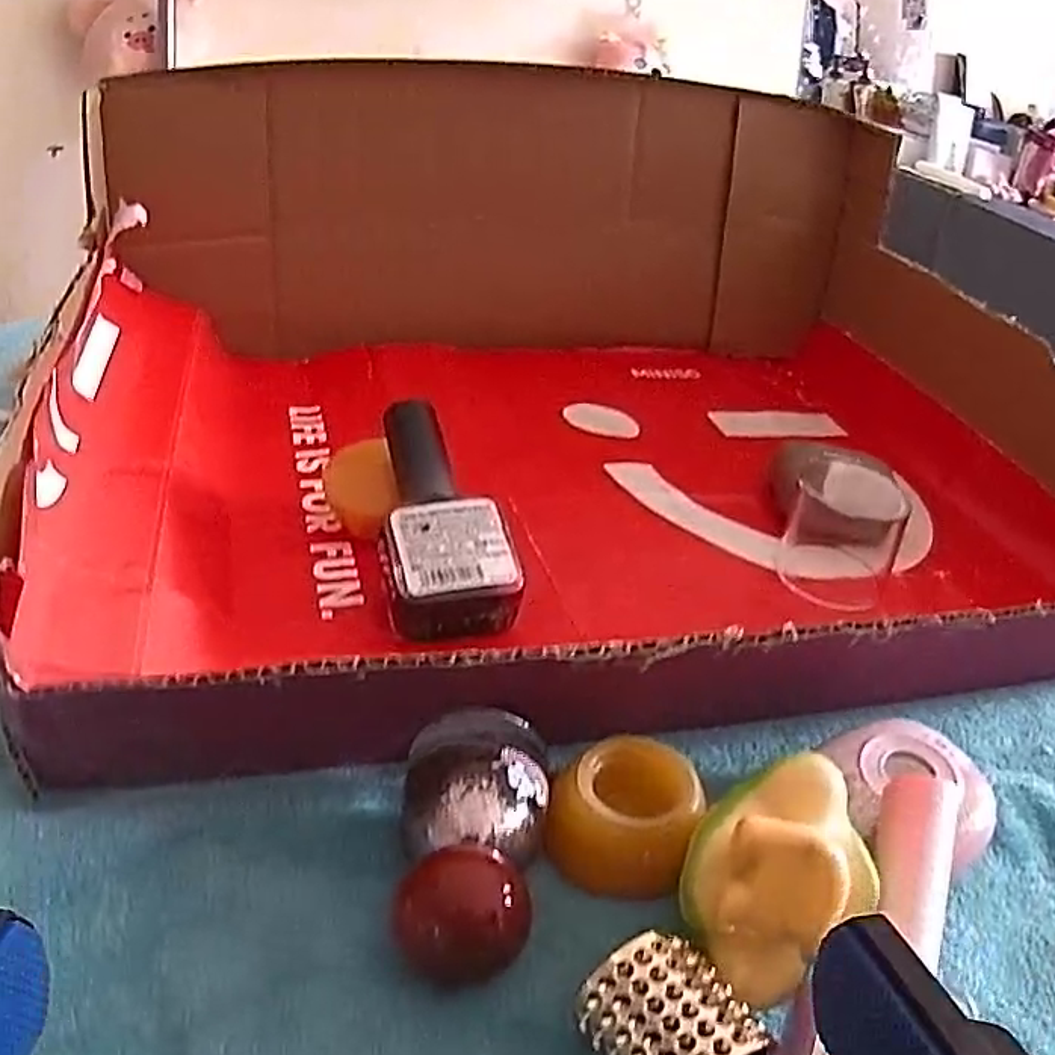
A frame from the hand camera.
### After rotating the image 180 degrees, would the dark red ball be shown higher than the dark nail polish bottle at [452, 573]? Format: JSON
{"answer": "yes"}

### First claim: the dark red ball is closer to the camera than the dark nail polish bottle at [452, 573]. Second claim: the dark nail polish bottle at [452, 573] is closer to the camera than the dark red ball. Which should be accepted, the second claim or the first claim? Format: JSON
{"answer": "the first claim"}

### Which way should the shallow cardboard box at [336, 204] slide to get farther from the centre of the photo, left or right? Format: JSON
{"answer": "left"}

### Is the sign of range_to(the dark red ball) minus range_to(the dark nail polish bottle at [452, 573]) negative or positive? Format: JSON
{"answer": "negative"}

